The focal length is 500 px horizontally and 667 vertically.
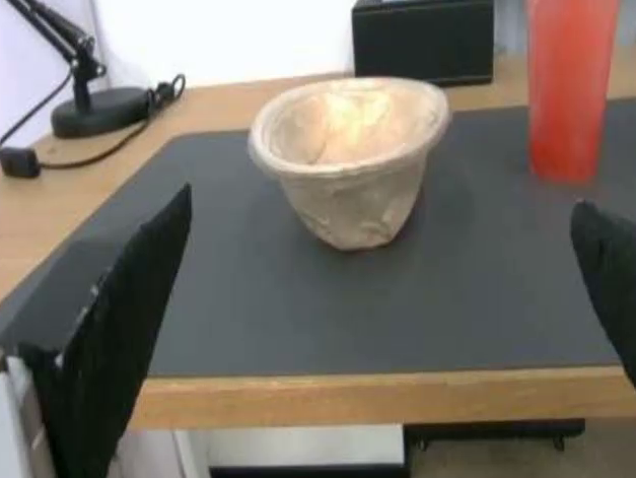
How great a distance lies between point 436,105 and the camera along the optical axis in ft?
1.254

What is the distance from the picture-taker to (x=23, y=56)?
90.8 centimetres

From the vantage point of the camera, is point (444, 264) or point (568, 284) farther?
point (444, 264)

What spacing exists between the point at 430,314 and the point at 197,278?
0.174 meters

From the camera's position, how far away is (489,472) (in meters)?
1.151

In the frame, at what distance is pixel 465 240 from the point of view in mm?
362

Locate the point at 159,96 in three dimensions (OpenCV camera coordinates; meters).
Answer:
(-0.254, -0.173, 0.798)

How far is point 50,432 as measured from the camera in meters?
0.083

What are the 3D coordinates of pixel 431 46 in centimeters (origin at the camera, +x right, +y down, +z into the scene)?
(16.2, -20.7, 68.7)

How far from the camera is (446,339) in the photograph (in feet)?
0.926

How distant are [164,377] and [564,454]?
1141 millimetres

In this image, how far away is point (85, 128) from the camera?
716mm

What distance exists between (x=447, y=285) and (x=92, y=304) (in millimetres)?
263

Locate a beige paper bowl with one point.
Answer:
(349, 139)

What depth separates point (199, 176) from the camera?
0.532 metres

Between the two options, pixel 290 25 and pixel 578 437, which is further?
pixel 578 437

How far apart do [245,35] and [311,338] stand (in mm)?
667

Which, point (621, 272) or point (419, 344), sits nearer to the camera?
point (621, 272)
